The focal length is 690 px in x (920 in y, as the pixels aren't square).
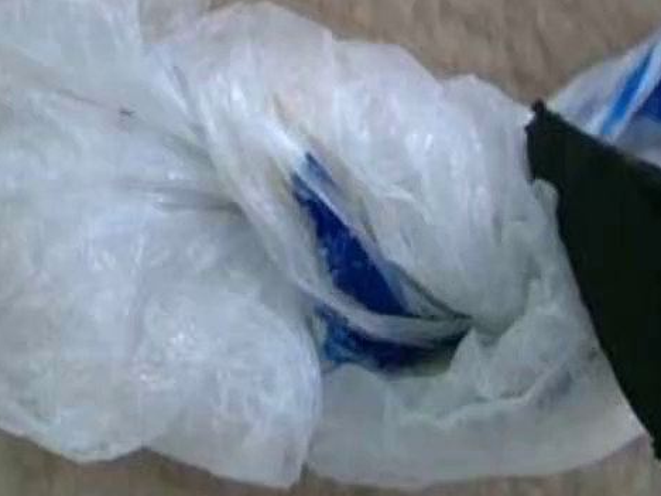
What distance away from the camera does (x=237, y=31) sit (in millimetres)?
128

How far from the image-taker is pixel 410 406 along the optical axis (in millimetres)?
126

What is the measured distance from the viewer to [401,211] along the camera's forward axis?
4.74 inches

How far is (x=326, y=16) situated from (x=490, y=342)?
0.265ft

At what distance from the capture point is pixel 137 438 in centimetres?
12.1

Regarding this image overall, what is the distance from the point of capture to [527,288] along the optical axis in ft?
0.406

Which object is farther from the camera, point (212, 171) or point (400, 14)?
point (400, 14)

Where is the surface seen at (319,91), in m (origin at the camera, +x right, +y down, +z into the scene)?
(-0.002, -0.021, 0.122)

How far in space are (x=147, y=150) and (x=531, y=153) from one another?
2.69 inches

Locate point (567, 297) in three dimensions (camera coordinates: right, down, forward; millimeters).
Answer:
(37, 5, 120)

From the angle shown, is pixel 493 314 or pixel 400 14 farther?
pixel 400 14

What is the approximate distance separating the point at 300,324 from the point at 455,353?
27mm

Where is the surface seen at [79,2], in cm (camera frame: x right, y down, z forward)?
(-4.8, -3.5, 12.3)

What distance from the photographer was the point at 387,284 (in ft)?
0.409

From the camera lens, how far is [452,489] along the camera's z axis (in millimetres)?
142

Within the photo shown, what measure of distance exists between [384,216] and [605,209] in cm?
3.2

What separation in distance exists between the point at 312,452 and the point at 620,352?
2.05 inches

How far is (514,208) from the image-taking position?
0.123 metres

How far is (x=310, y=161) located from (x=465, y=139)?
0.086 feet

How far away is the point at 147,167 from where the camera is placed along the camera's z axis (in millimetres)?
125
